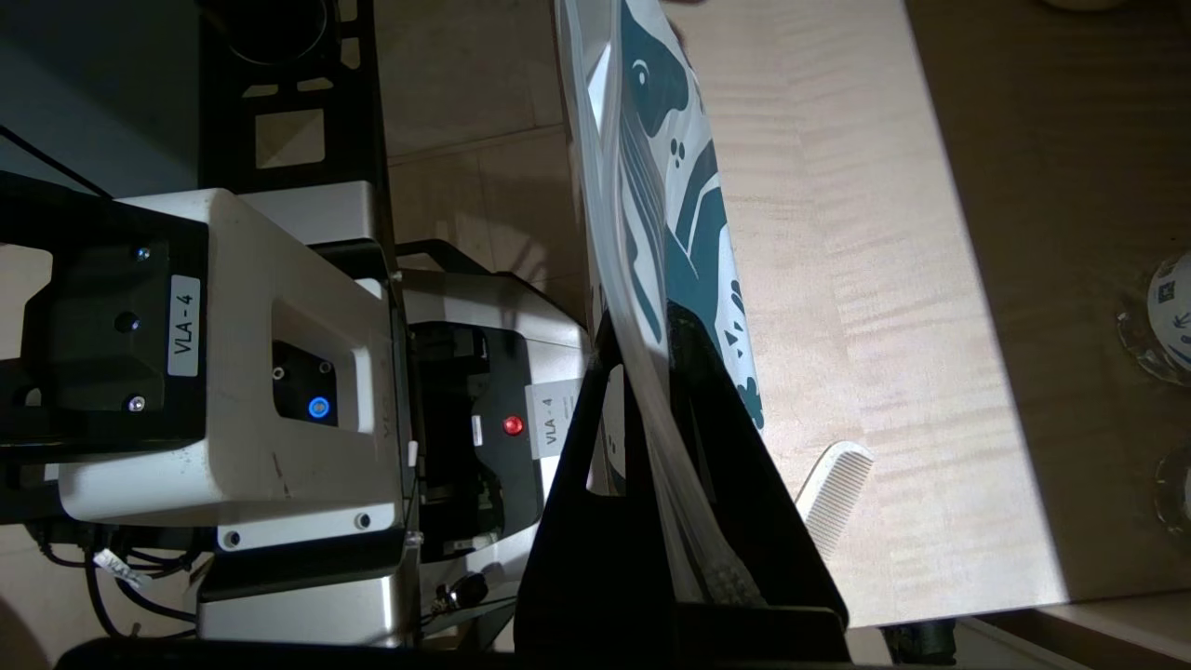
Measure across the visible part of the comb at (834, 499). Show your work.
Real size ≈ 2.6 cm
Endpoints: (804, 484), (852, 508)
Size in pixels = √((852 - 804)² + (508 - 484)²) = 54 px
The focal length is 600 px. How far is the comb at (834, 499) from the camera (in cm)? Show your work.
Depth = focal length · real size / size in pixels = 600 · 2.6 / 54 = 28.9 cm
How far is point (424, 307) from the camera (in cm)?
85.9
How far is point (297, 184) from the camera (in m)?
0.499
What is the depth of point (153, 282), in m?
0.229
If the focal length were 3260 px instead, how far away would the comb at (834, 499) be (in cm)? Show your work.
Depth = focal length · real size / size in pixels = 3260 · 2.6 / 54 = 157.0 cm
